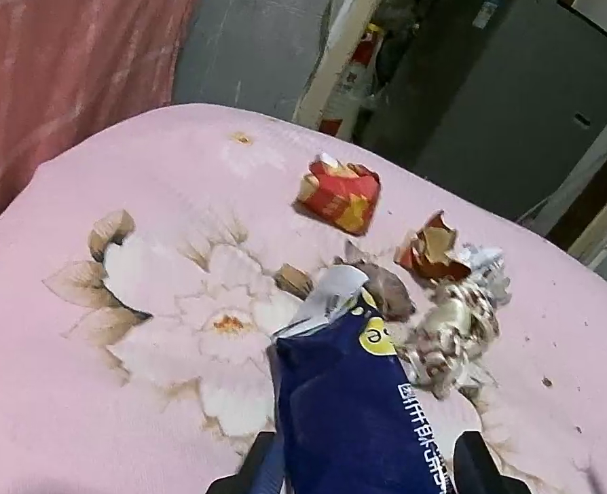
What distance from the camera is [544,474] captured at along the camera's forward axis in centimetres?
13.0

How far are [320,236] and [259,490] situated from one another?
15.1cm

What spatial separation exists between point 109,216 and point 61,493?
121 millimetres

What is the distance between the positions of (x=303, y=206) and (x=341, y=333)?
0.374 ft

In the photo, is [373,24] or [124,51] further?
[373,24]

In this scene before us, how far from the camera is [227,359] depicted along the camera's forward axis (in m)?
0.140

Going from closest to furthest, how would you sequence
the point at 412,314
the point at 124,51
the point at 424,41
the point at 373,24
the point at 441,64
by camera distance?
1. the point at 412,314
2. the point at 124,51
3. the point at 441,64
4. the point at 424,41
5. the point at 373,24

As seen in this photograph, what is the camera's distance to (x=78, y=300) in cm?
14.0

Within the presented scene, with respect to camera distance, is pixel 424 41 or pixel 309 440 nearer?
pixel 309 440

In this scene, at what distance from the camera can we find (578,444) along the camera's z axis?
151 millimetres

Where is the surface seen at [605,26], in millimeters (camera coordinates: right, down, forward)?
(1031, -901, 1079)

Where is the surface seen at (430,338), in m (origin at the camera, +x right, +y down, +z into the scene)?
(0.049, 0.034, 0.152)

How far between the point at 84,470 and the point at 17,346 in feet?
0.171

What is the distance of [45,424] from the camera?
10.2 centimetres

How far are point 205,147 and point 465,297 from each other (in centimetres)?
17.4

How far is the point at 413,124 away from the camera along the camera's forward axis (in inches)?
46.25

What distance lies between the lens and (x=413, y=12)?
135.8 cm

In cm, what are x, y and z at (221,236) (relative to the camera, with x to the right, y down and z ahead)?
(-3.8, -0.6, 19.1)

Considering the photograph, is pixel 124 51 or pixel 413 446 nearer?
pixel 413 446

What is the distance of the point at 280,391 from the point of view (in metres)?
0.132

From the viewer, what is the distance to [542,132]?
3.346 feet

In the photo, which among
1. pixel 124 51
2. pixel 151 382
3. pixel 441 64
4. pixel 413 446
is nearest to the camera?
pixel 413 446

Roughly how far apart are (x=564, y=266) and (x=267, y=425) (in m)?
0.300
